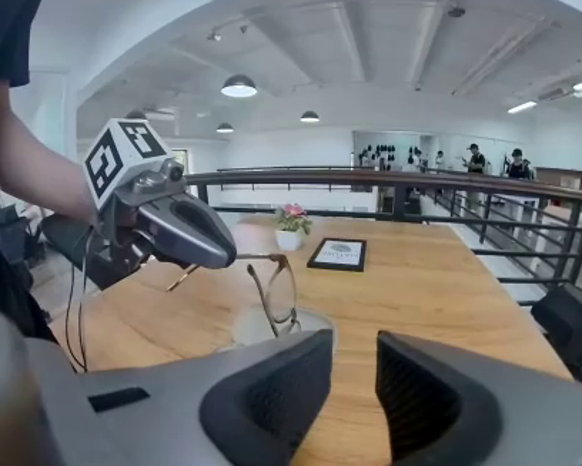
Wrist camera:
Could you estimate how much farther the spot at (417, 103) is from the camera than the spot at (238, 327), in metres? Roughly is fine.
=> approximately 4.1 meters
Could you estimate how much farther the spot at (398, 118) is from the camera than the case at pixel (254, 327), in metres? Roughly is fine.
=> approximately 4.5 meters
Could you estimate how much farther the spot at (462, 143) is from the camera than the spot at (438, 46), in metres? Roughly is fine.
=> approximately 1.7 meters
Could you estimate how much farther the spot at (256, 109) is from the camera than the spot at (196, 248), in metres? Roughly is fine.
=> approximately 5.8 meters
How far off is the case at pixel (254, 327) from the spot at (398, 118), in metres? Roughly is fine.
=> approximately 6.1 meters
